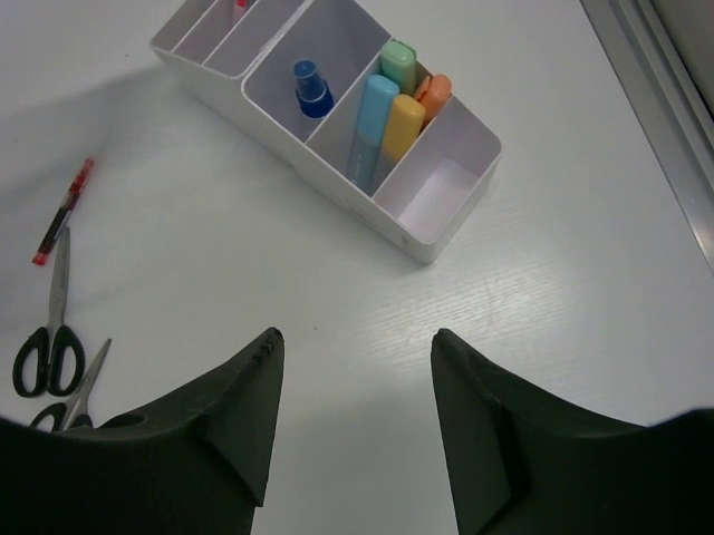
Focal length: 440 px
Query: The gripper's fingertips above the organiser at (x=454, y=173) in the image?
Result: No.
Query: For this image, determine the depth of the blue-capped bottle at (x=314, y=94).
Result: Close to 27.8 centimetres.
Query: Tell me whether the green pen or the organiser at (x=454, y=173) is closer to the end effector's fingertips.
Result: Looks like the green pen.
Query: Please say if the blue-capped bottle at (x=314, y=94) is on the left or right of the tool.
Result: Easy: left.
